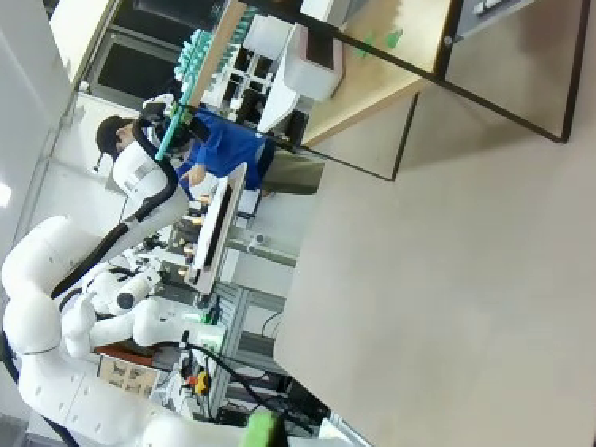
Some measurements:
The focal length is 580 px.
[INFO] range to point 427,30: 50.8 cm.
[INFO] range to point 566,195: 49.2 cm.
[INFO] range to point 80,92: 495.8 cm.
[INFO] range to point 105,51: 486.0 cm.
